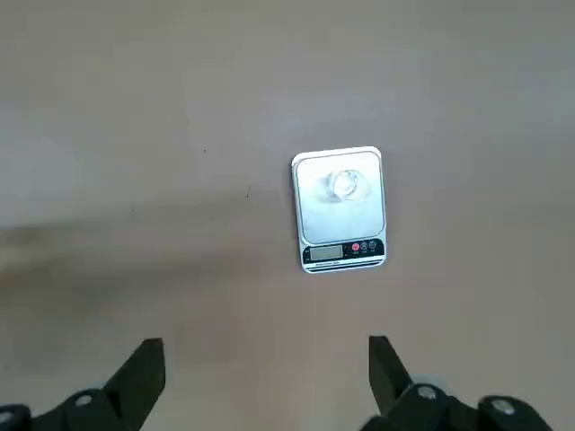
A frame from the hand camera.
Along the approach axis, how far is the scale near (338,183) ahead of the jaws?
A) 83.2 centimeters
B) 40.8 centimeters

B

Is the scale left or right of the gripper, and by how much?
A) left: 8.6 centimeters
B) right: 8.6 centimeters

B

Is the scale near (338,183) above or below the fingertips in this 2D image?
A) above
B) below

A

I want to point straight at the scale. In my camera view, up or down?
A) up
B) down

A

